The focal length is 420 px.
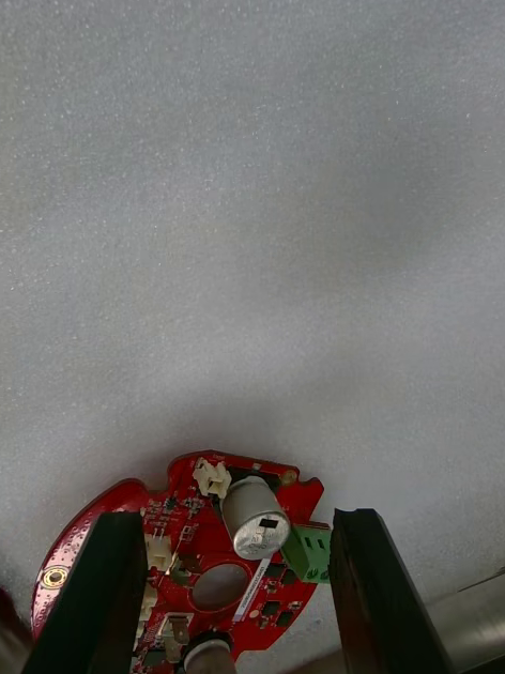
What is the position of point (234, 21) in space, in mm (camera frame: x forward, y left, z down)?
(85, 4, -66)

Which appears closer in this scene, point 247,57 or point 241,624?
point 247,57

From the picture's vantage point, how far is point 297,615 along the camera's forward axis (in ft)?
0.49

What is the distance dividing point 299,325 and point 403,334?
3.1 cm

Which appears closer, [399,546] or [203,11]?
[203,11]

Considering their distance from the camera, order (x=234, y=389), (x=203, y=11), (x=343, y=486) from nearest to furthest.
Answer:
(x=203, y=11)
(x=234, y=389)
(x=343, y=486)

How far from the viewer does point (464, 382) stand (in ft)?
0.43

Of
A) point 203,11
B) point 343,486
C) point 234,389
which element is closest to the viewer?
point 203,11

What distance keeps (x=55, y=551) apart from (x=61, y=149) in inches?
3.95

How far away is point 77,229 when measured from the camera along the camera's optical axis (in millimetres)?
95

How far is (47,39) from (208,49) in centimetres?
3.2

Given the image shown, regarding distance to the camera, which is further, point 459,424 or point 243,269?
point 459,424

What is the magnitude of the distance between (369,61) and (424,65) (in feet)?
0.04

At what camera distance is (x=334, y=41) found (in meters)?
0.09

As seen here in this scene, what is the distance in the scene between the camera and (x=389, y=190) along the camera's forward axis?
0.343 feet

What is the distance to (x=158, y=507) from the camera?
11.5 centimetres

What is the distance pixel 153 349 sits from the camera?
109 millimetres

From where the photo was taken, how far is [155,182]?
9.4 cm

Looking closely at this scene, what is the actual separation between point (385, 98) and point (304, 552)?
0.413 feet

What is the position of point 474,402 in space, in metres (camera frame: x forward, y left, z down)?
(0.135, -0.070, 0.021)

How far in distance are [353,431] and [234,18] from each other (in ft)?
0.36

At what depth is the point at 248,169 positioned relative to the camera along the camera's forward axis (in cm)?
9.7

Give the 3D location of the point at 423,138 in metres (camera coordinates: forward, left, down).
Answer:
(0.101, -0.041, -0.048)
